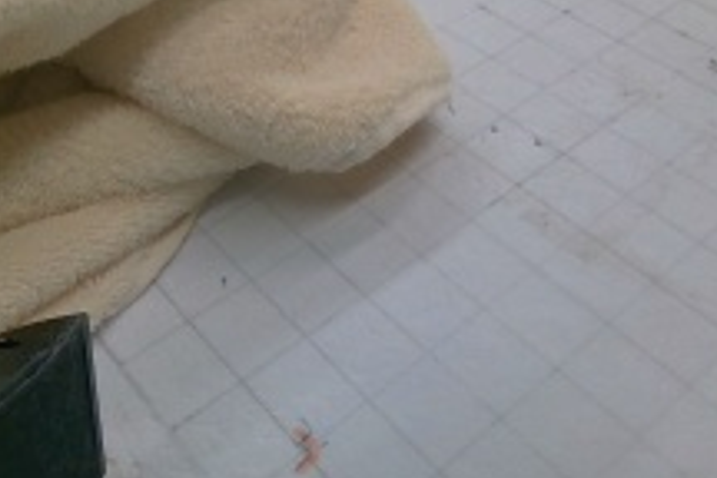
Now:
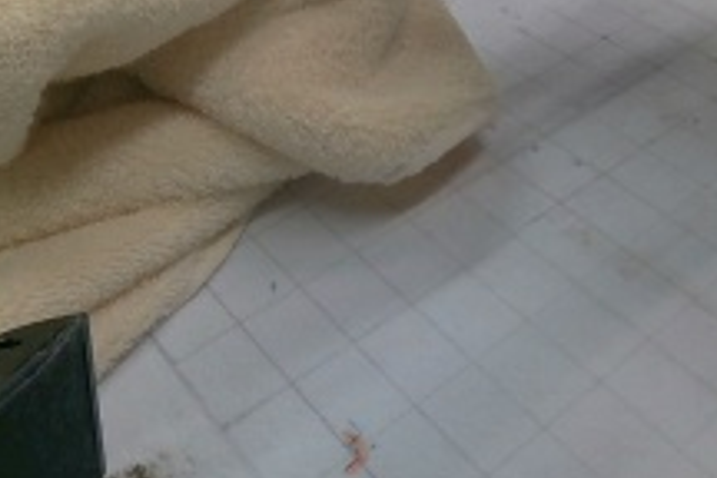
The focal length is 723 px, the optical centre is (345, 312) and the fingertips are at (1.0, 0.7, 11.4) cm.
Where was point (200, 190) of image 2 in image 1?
[143, 185]
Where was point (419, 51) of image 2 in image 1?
[370, 32]
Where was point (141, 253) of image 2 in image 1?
[82, 253]
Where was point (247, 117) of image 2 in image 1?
[186, 108]
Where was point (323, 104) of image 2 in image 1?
[265, 91]
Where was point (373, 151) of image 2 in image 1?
[319, 138]
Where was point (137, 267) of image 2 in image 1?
[79, 267]
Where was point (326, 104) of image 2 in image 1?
[269, 91]
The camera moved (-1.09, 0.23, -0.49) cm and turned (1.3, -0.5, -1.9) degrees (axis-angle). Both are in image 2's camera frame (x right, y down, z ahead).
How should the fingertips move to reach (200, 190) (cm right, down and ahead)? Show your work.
Same point in image 1: (143, 185)
Lens distortion: small
Corrected for the turn = (143, 185) rotated by (-1.3, 0.5, 1.9) degrees = (155, 196)
Parallax in x = 155 - 200 = -45 px
Pixels from centre = 155 - 345 = -190 px
Depth = (focal length * move right - pixels from centre * move ahead) / parallax = (723 * (-1.09) - (-190) * (-0.49)) / (-45) = (-788.07 - 93.1) / (-45) = -881.17 / (-45) = 19.6 cm
Right of the camera = (x - centre x) * depth / focal length = (200 - 345) * 19.6 / 723 = -3.9 cm
Down from the camera = (y - centre y) * depth / focal length = (190 - 312) * 19.6 / 723 = -3.3 cm
From the fingertips = (right, down, depth) - fingertips = (-3.9, -3.3, 19.6) - (1.0, 0.7, 11.4) = (-4.9, -4.0, 8.2) cm
If I closed now, would that point be between the fingertips? no
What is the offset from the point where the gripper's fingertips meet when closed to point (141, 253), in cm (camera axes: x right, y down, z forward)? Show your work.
Same point in image 1: (82, 253)
Lens distortion: small
Corrected for the turn = (82, 253) rotated by (-1.3, 0.5, 1.9) degrees = (91, 261)
Parallax in x = 91 - 141 = -50 px
Pixels from centre = 91 - 345 = -254 px
Depth = (focal length * move right - pixels from centre * move ahead) / parallax = (723 * (-1.09) - (-254) * (-0.49)) / (-50) = (-788.07 - 124.46) / (-50) = -912.53 / (-50) = 18.3 cm
Right of the camera = (x - centre x) * depth / focal length = (141 - 345) * 18.3 / 723 = -5.2 cm
Down from the camera = (y - centre y) * depth / focal length = (253 - 312) * 18.3 / 723 = -1.5 cm
From the fingertips = (right, down, depth) - fingertips = (-5.2, -1.5, 18.3) - (1.0, 0.7, 11.4) = (-6.2, -2.2, 6.9) cm
If I closed now, would that point be between the fingertips? no
